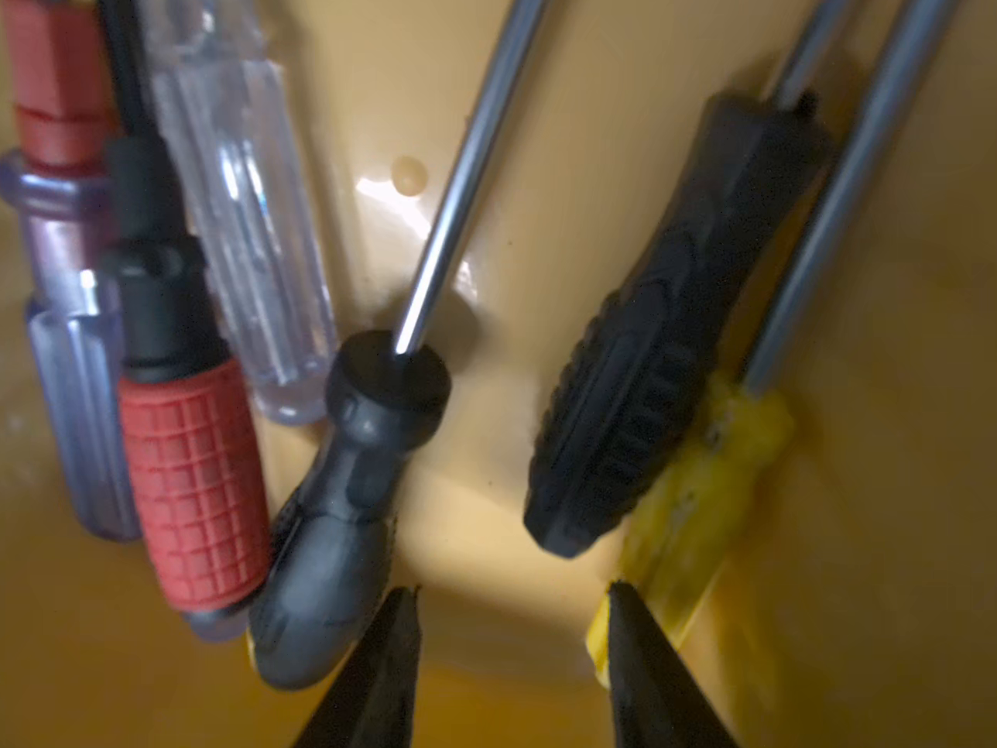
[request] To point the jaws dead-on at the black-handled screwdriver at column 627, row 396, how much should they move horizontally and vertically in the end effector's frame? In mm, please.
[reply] The gripper should go 20 millimetres right and 43 millimetres up.
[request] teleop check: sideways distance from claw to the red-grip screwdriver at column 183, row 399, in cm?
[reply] It's 5.2 centimetres left.
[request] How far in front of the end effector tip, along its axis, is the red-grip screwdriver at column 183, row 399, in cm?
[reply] Looks like 0.8 centimetres.
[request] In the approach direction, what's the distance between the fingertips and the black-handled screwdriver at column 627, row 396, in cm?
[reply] It's 0.9 centimetres.
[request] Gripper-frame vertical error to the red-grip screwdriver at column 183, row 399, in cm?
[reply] The up/down move of the end effector in its own frame that lines it up with the red-grip screwdriver at column 183, row 399 is 4.2 centimetres up.
